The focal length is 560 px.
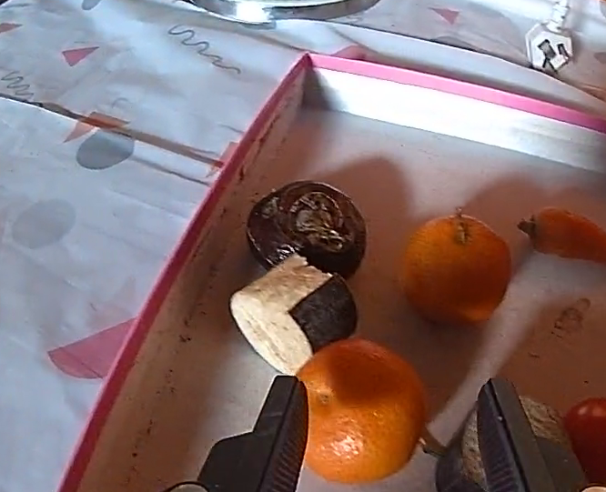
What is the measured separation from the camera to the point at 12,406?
172mm

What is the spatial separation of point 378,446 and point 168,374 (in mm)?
78

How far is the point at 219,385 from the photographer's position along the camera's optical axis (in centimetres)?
18.0

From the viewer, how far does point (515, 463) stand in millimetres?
85

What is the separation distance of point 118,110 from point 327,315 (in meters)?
0.193

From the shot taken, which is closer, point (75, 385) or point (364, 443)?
point (364, 443)

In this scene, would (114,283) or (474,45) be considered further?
(474,45)

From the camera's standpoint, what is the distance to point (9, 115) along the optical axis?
0.292m

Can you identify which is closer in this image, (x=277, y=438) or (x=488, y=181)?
(x=277, y=438)

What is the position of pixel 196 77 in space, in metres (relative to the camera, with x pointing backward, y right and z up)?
(-0.312, -0.064, 0.097)

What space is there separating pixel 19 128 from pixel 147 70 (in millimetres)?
86

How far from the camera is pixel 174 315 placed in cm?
18.3

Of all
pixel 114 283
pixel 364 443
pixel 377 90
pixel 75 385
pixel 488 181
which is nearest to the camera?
pixel 364 443

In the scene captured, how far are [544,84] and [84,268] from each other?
10.82 inches

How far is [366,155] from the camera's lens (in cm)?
26.8

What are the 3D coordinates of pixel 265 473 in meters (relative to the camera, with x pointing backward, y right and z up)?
(-0.087, -0.007, -0.037)

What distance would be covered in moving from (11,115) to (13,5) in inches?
7.63

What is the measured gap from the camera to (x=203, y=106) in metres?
0.294

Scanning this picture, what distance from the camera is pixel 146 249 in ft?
0.741

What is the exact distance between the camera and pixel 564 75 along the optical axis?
357mm

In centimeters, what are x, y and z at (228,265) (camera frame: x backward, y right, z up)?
(-21.5, -2.9, -0.7)

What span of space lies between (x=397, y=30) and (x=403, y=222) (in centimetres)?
19.4

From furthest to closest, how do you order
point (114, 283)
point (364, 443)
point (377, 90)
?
point (377, 90) → point (114, 283) → point (364, 443)
